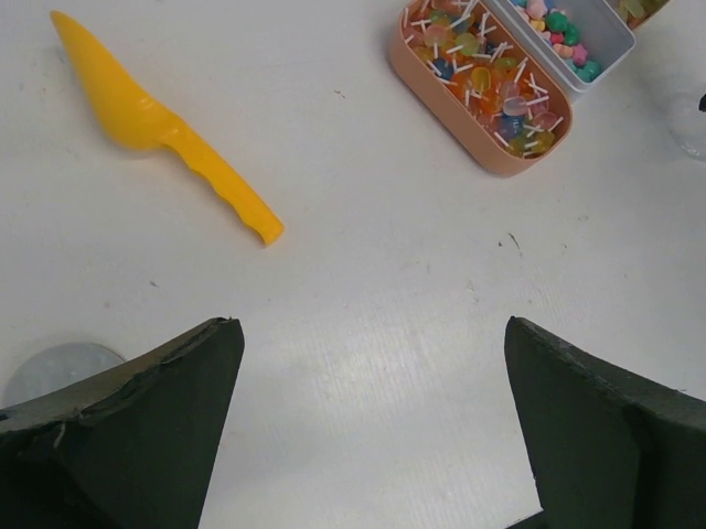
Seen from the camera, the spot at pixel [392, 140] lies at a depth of 17.9 inches.
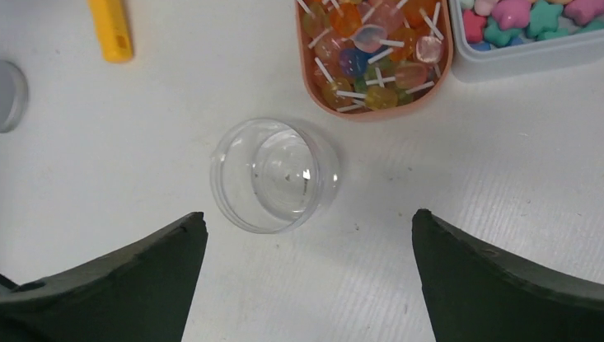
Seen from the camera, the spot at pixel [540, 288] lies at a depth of 2.8 inches.
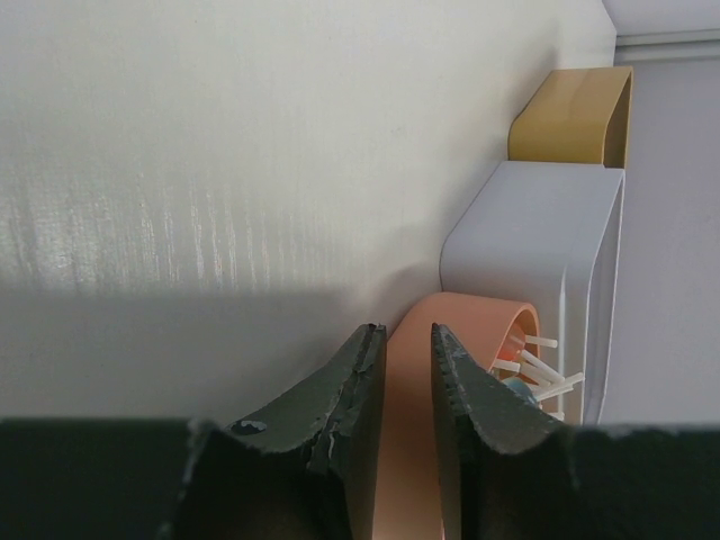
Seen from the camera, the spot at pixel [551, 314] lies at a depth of 7.8 inches.
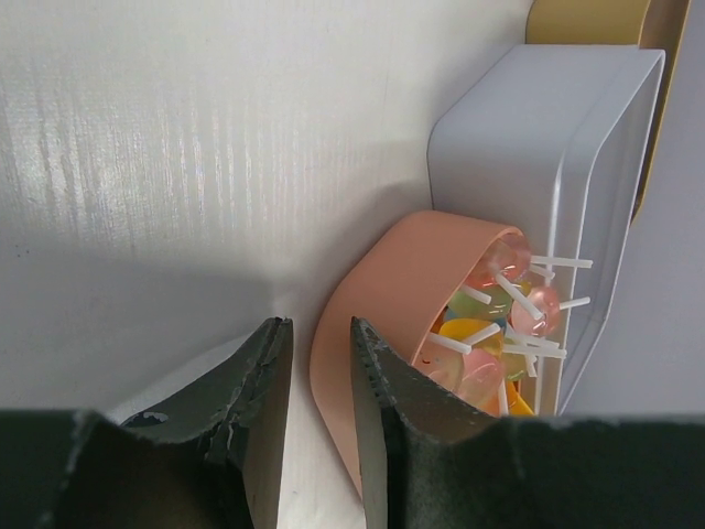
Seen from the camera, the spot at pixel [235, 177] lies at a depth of 5.1 inches.
